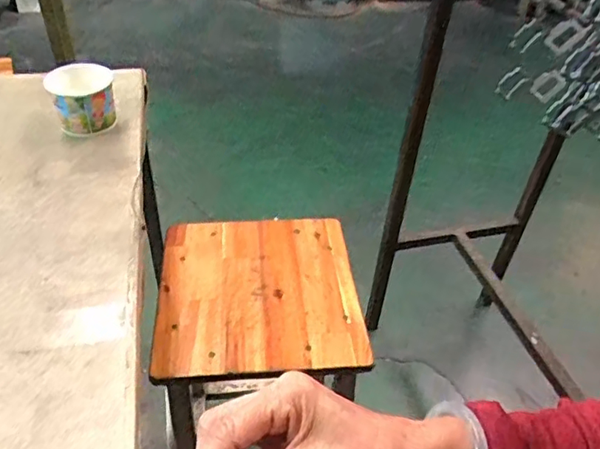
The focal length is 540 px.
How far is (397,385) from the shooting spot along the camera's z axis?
1.481 m

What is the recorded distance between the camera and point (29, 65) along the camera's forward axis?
2588 millimetres

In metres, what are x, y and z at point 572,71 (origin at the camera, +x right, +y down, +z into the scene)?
(0.446, -0.251, 0.891)

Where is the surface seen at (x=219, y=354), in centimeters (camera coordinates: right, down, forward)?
(-10.6, 17.2, 71.9)

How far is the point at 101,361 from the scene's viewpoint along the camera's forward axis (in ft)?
1.707

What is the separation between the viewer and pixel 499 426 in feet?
1.053

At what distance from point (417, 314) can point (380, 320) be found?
0.347 feet

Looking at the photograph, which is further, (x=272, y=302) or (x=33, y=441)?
(x=272, y=302)

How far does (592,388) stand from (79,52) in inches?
97.48

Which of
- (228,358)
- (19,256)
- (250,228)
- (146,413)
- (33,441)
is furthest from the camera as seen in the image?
(146,413)

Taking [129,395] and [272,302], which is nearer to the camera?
[129,395]

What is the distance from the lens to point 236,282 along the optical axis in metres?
0.818

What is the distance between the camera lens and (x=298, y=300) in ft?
2.623

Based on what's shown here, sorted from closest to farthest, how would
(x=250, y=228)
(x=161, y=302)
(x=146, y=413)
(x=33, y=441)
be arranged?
(x=33, y=441) → (x=161, y=302) → (x=250, y=228) → (x=146, y=413)

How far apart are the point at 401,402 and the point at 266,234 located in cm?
80.7

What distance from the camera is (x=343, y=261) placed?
0.873 m

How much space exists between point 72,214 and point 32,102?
11.78 inches

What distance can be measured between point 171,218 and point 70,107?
4.428 ft

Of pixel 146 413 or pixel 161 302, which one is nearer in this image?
pixel 161 302

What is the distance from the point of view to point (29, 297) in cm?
57.1

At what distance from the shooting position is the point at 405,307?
154.0cm

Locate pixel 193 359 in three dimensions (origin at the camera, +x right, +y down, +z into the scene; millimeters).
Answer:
(-138, 176, 710)

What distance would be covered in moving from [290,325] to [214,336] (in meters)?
0.105
